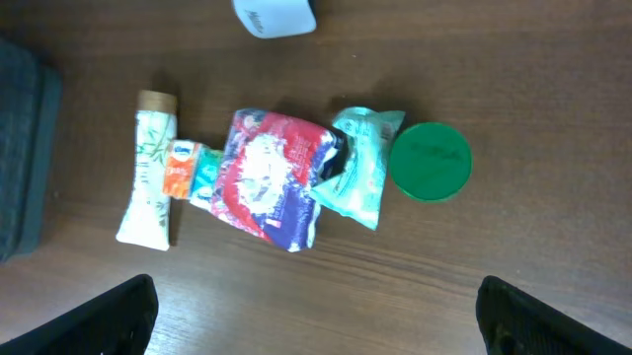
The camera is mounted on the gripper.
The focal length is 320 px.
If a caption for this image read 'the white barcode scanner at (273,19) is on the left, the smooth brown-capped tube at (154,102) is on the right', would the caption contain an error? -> yes
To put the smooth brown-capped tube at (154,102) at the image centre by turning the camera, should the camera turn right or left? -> left
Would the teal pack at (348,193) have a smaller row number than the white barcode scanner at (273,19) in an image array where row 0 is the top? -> no
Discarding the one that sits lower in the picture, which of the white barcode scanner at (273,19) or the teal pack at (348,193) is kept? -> the white barcode scanner
